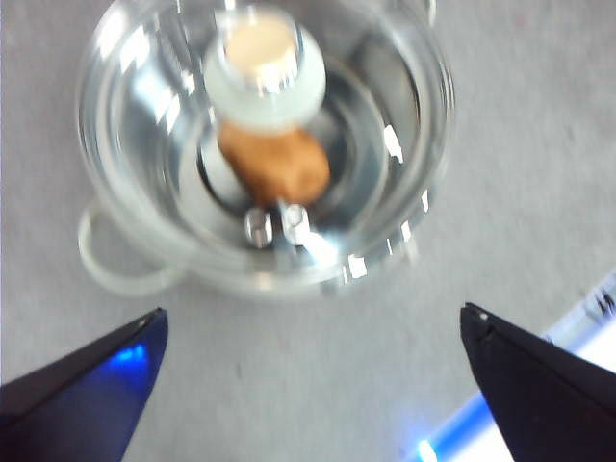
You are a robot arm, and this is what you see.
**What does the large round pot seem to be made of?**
Shiny metal

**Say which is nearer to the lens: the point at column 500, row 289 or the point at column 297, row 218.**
point at column 297, row 218

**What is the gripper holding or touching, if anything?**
The gripper doesn't seem to be holding or touching anything.

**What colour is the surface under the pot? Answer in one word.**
Grey

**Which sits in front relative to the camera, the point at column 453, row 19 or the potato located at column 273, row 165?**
potato located at column 273, row 165

